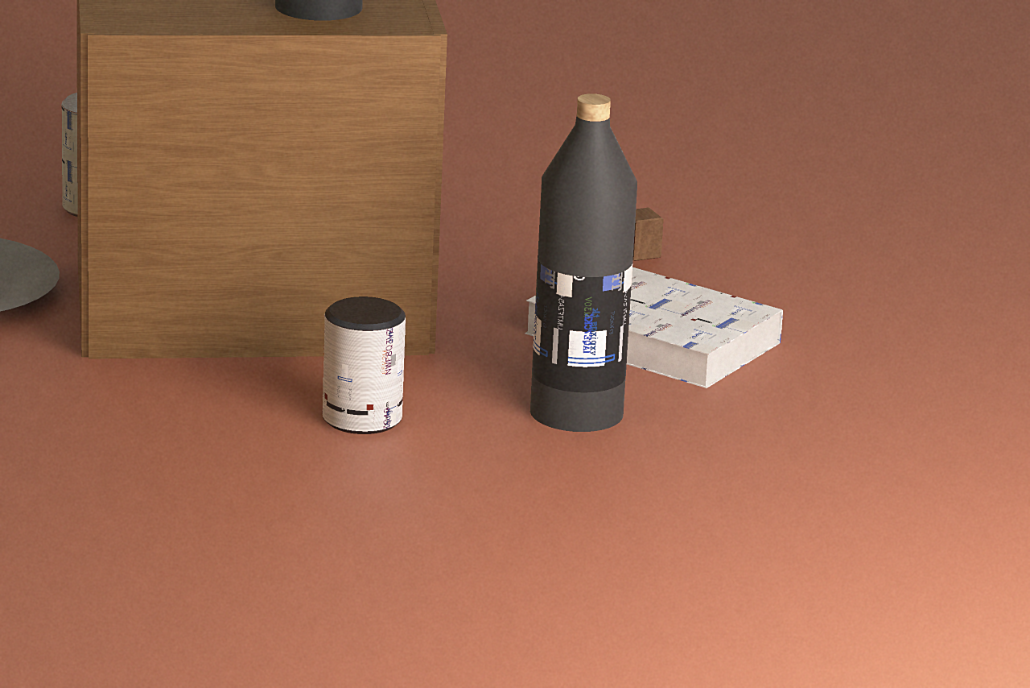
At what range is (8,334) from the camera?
347.5cm

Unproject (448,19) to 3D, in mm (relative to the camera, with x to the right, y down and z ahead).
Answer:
(-82, -402, 4444)

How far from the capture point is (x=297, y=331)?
11.307 ft

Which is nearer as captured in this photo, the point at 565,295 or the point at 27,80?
the point at 565,295

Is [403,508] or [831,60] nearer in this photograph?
[403,508]

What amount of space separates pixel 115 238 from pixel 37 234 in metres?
0.355

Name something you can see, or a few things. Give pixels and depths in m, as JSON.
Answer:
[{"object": "bottle", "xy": [584, 277], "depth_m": 3.264}, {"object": "can", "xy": [364, 365], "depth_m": 3.267}]

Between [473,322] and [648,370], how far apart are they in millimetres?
200

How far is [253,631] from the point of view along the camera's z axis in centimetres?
293.3

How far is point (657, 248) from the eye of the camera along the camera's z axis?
3730 mm

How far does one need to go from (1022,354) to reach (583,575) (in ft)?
2.247

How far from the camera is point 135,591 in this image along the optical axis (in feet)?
9.805

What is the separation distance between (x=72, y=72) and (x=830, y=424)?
4.036 ft

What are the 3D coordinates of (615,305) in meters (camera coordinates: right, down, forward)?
(0.093, -0.035, 3.287)

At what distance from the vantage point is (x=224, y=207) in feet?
11.111

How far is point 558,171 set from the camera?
10.658 ft

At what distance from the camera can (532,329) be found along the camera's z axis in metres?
3.529
